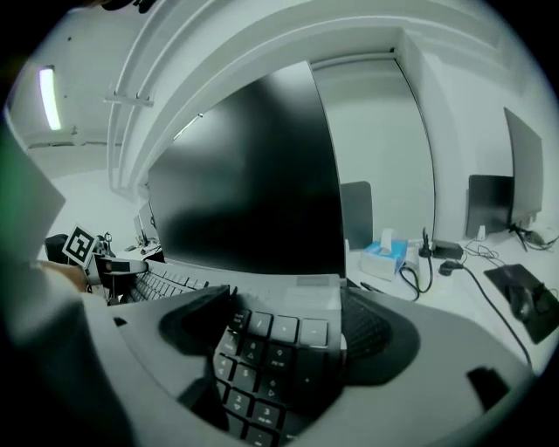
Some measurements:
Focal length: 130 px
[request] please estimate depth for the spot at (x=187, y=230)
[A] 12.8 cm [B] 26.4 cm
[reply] [B] 26.4 cm
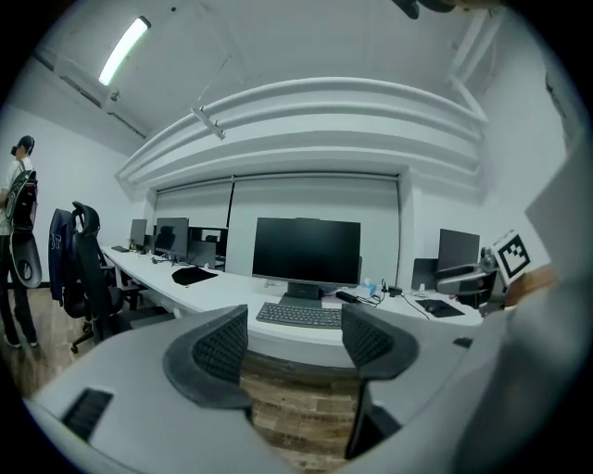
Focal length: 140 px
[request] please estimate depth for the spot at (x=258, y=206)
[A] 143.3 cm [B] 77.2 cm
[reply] [A] 143.3 cm
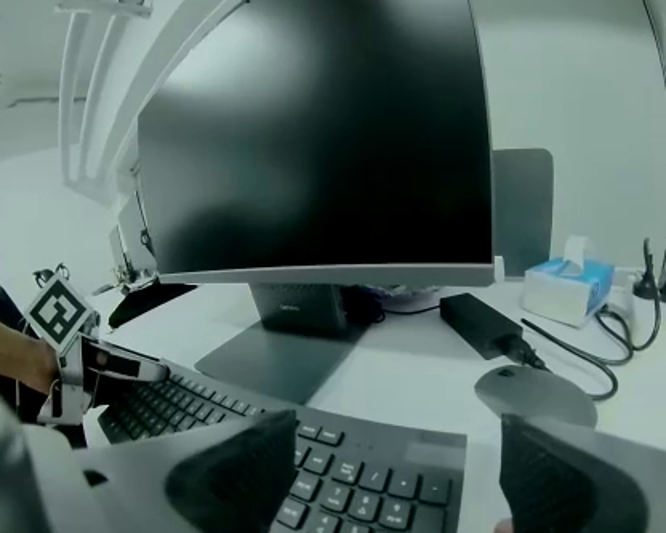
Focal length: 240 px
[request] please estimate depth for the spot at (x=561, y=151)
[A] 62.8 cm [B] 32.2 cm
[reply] [B] 32.2 cm
